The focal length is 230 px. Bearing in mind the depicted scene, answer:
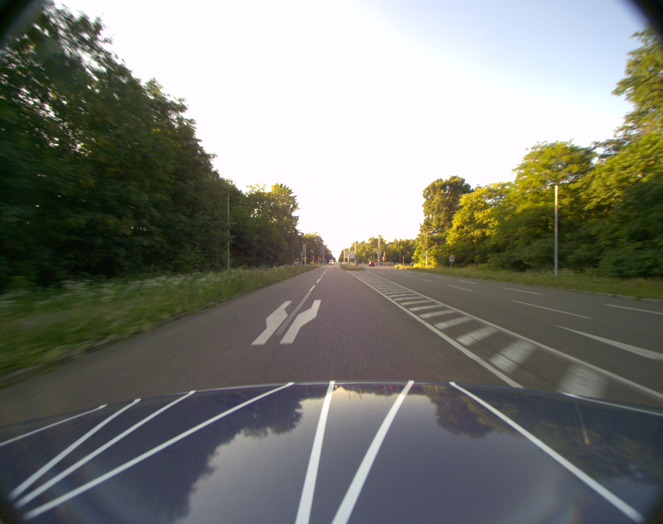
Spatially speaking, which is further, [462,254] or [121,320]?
[462,254]

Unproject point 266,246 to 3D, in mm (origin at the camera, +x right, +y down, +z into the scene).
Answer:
(-9196, -2515, 32456)

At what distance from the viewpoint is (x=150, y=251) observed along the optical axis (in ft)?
47.6

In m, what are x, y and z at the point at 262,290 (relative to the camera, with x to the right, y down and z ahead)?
(-4.33, 1.59, 14.38)

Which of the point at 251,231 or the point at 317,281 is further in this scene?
the point at 251,231

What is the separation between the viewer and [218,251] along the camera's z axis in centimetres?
2197

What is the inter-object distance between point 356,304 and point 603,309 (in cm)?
911

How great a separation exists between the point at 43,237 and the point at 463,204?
197ft

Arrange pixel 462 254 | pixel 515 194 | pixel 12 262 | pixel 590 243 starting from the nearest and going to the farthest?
pixel 12 262
pixel 590 243
pixel 515 194
pixel 462 254

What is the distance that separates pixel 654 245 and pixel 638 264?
8.92 feet

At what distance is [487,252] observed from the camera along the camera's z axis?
143 feet

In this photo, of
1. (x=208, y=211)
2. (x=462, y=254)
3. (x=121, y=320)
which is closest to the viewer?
(x=121, y=320)

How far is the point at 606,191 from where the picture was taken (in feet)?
62.0

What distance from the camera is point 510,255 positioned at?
27453mm

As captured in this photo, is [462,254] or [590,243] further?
[462,254]

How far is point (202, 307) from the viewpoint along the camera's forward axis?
27.9 ft

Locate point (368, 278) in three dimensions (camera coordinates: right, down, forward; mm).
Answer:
(3161, 1224, 20691)

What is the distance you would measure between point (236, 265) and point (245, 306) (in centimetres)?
2005

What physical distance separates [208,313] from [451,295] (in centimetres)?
1059

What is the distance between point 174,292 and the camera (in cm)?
758

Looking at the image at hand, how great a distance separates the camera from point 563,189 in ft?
79.2

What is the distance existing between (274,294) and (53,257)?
926 centimetres

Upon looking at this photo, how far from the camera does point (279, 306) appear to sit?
9.02 metres
